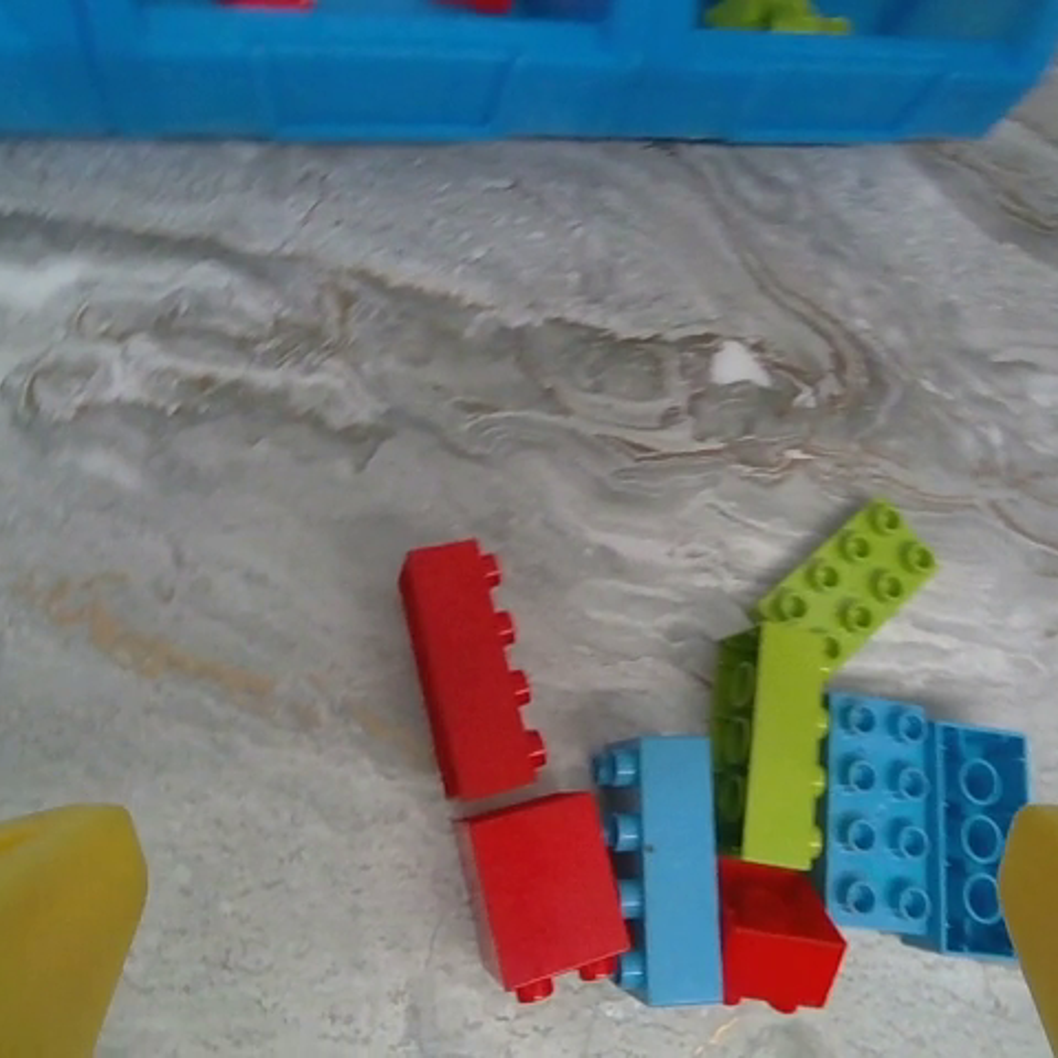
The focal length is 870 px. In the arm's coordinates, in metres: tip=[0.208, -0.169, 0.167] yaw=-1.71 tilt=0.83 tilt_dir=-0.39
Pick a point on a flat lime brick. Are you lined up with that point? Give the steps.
Flat lime brick: at (854, 578)
Where the gripper would land if lowered straight down: (420, 848)
Offset right in the picture: about 0.131 m
Offset up in the picture: about 0.082 m
Picture right, in the arm's axes = (cos(yaw), sin(yaw)) = (cos(-1.71), sin(-1.71)) = (-0.139, -0.990)
Picture up, in the arm's axes = (-sin(yaw), cos(yaw)) = (0.990, -0.139)
Move = offset right * picture right + offset up * picture up = 0.131 * (-0.139, -0.990) + 0.082 * (0.990, -0.139) = (0.063, -0.141) m
Goal = tip + move = (0.208, -0.169) + (0.063, -0.141) = (0.271, -0.310) m
Length of the move = sqrt(0.063^2 + (-0.141)^2) = 0.154 m
Lined up (within 0.02 m)? 0.154 >= 0.02, so no
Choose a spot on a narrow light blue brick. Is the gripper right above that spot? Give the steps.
Narrow light blue brick: at (677, 867)
Where the gripper would land if lowered straight down: (420, 848)
Offset right in the picture: about 0.060 m
Offset up in the picture: about -0.004 m
Picture right, in the arm's axes = (cos(yaw), sin(yaw)) = (cos(-1.71), sin(-1.71)) = (-0.139, -0.990)
Picture up, in the arm's axes = (-sin(yaw), cos(yaw)) = (0.990, -0.139)
Move = offset right * picture right + offset up * picture up = 0.060 * (-0.139, -0.990) + (-0.004) * (0.990, -0.139) = (-0.012, -0.059) m
Goal = tip + move = (0.208, -0.169) + (-0.012, -0.059) = (0.196, -0.228) m
Length of the move = sqrt((-0.012)^2 + (-0.059)^2) = 0.060 m
Lined up (within 0.02 m)? 0.060 >= 0.02, so no
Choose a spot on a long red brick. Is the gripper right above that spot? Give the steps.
Long red brick: at (470, 668)
Where the gripper would land if lowered straight down: (420, 848)
Offset right in the picture: about 0.006 m
Offset up in the picture: about 0.042 m
Picture right, in the arm's axes = (cos(yaw), sin(yaw)) = (cos(-1.71), sin(-1.71)) = (-0.139, -0.990)
Picture up, in the arm's axes = (-sin(yaw), cos(yaw)) = (0.990, -0.139)
Move = offset right * picture right + offset up * picture up = 0.006 * (-0.139, -0.990) + 0.042 * (0.990, -0.139) = (0.041, -0.012) m
Goal = tip + move = (0.208, -0.169) + (0.041, -0.012) = (0.249, -0.181) m
Length of the move = sqrt(0.041^2 + (-0.012)^2) = 0.043 m
Lined up (within 0.02 m)? 0.043 >= 0.02, so no
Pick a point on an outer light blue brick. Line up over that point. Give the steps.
Outer light blue brick: at (981, 838)
Where the gripper would land if lowered straight down: (420, 848)
Offset right in the picture: about 0.161 m
Offset up in the picture: about 0.002 m
Picture right, in the arm's axes = (cos(yaw), sin(yaw)) = (cos(-1.71), sin(-1.71)) = (-0.139, -0.990)
Picture up, in the arm's axes = (-sin(yaw), cos(yaw)) = (0.990, -0.139)
Move = offset right * picture right + offset up * picture up = 0.161 * (-0.139, -0.990) + 0.002 * (0.990, -0.139) = (-0.020, -0.160) m
Goal = tip + move = (0.208, -0.169) + (-0.020, -0.160) = (0.188, -0.329) m
Length of the move = sqrt((-0.020)^2 + (-0.160)^2) = 0.161 m
Lined up before the move (within 0.02 m)? 0.161 >= 0.02, so no
